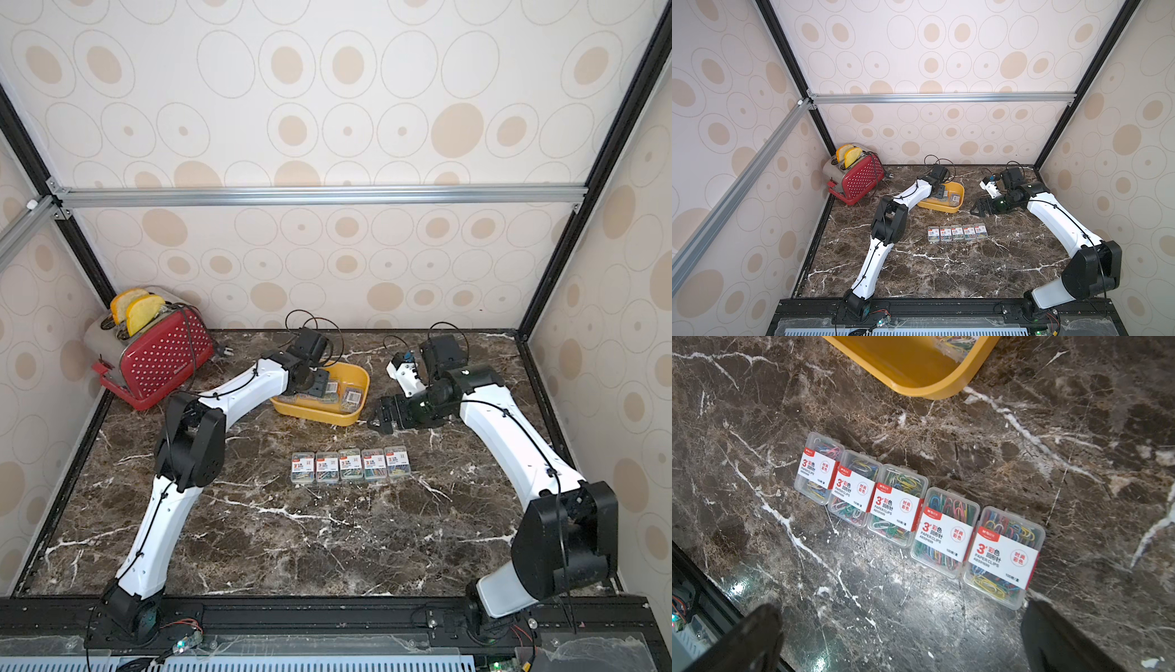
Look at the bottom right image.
If the gripper moves 0.6 meters in the direction it points, is it still short of the storage box near column 894, row 361, or not? Return a boolean. false
Relative to the gripper's current aim, how far over and up or down is the storage box near column 894, row 361 in m? left: 0.011 meters / up: 0.062 meters
